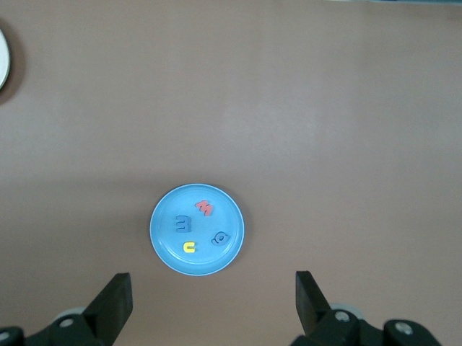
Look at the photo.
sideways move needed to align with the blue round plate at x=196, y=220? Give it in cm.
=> Roughly 6.3cm to the left.
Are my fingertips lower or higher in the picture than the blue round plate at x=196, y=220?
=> In the picture, the fingertips appear lower than the blue round plate at x=196, y=220.
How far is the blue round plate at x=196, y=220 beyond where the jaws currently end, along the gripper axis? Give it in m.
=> 0.432m.
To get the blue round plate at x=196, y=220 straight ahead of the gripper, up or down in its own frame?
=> Move down.
